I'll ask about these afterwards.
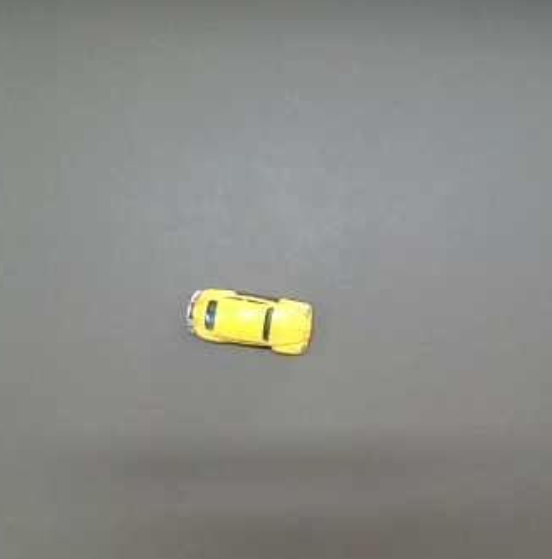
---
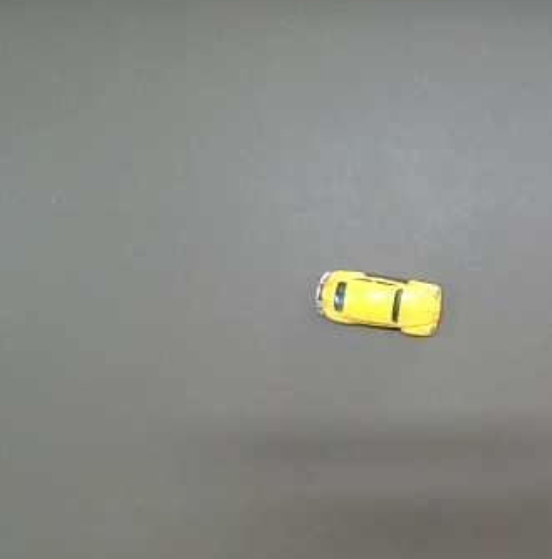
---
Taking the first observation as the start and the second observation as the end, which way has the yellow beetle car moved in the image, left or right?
Right.
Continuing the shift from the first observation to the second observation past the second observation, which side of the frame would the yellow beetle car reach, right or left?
Right.
